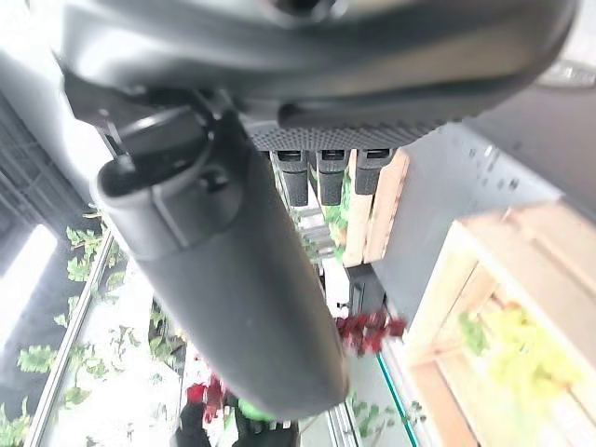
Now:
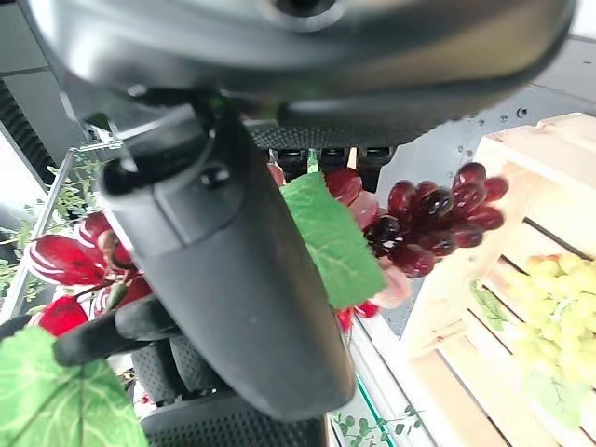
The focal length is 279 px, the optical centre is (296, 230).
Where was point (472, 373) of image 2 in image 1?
[462, 385]
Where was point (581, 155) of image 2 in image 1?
[522, 249]
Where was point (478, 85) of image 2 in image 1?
on the gripper
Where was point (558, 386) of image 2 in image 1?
[519, 409]
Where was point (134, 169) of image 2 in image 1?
on the gripper
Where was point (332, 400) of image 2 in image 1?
on the gripper
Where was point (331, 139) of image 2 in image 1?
on the gripper
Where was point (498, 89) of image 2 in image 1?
on the gripper
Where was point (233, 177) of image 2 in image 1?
on the gripper
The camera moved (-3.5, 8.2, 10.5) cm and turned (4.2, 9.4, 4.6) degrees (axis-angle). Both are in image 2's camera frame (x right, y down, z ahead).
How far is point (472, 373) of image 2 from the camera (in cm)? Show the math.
Match in image 1: (462, 385)
Lens distortion: small
With the camera's turn undone = (462, 385) rotated by (-4.2, -9.4, -4.6) degrees = (422, 387)
Disparity in x = 422 - 472 = -50 px
Pixels from centre = 422 - 296 = 126 px
Depth = (focal length * move right - pixels from centre * move ahead) / disparity = (279 * (-3.5) - 126 * 10.5) / (-50) = (-976.5 - 1323) / (-50) = -2299.5 / (-50) = 46.0 cm
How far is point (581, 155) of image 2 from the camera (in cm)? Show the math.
Match in image 1: (522, 249)
Lens distortion: small
With the camera's turn undone = (522, 249) rotated by (-4.2, -9.4, -4.6) degrees = (457, 252)
Disparity in x = 457 - 581 = -124 px
Pixels from centre = 457 - 296 = 161 px
Depth = (focal length * move right - pixels from centre * move ahead) / disparity = (279 * (-3.5) - 161 * 10.5) / (-124) = (-976.5 - 1690.5) / (-124) = -2667 / (-124) = 21.5 cm
